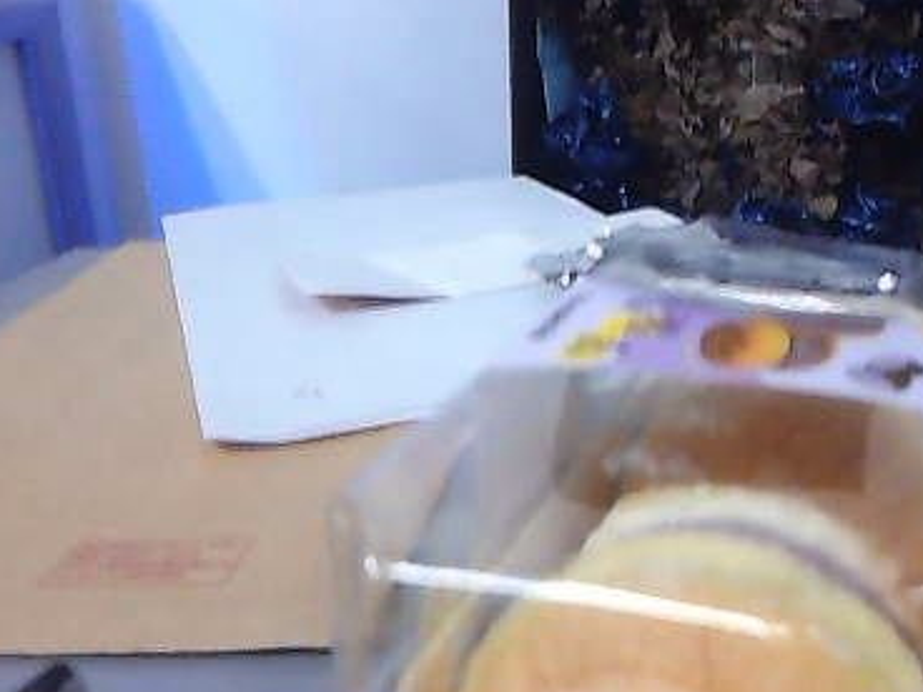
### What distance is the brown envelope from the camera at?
238 millimetres.

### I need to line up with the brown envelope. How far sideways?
Left by 116 millimetres.

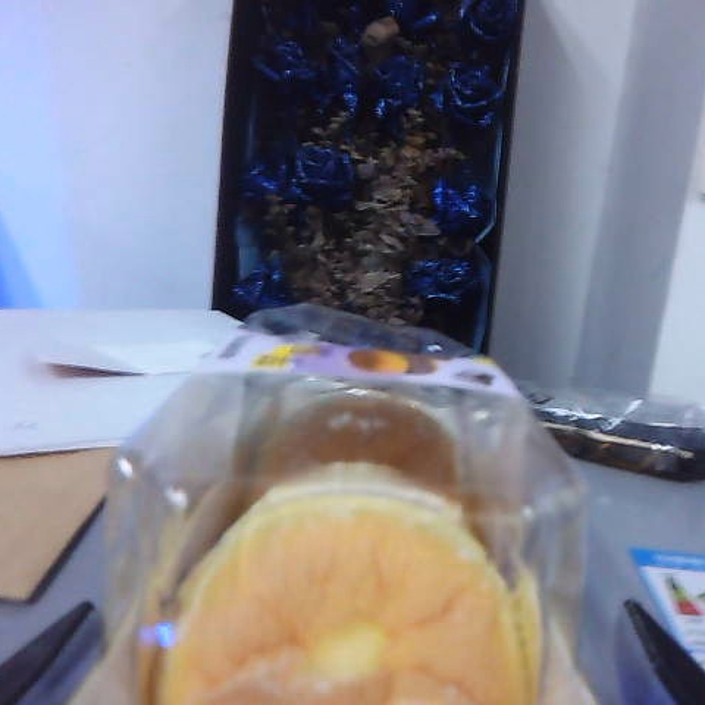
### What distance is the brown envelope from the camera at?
187 millimetres.

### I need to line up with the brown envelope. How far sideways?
Left by 105 millimetres.

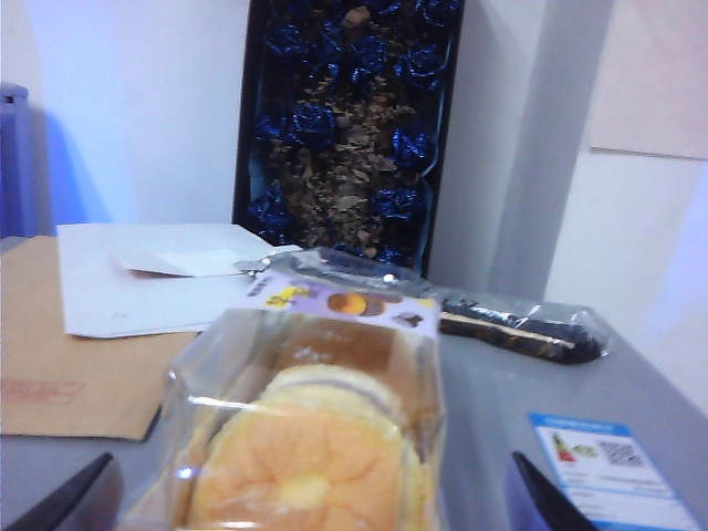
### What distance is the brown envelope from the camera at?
203 millimetres.

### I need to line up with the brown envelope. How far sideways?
Left by 109 millimetres.

